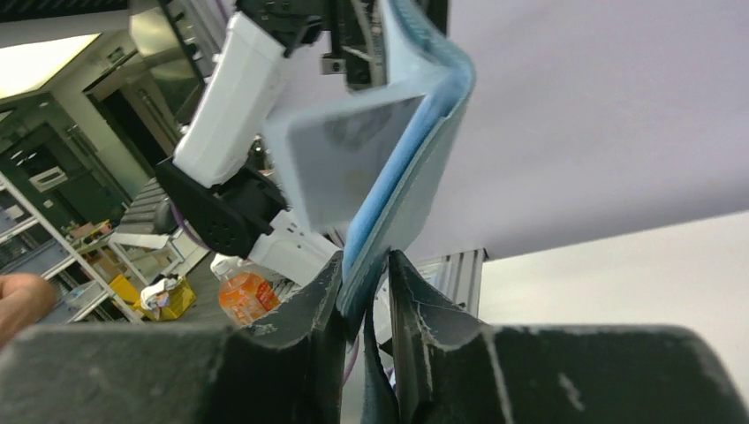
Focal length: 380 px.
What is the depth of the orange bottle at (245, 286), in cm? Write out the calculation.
Physical span ≈ 9.9 cm
Edges: (219, 304), (261, 276)
Span in pixels = √((261 - 219)² + (304 - 276)²) = 50 px
Distance = focal length × physical span / span in pixels = 380 × 9.9 / 50 = 75.2 cm
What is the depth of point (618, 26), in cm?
51.1
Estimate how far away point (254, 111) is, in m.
0.36
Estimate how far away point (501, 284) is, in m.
0.65
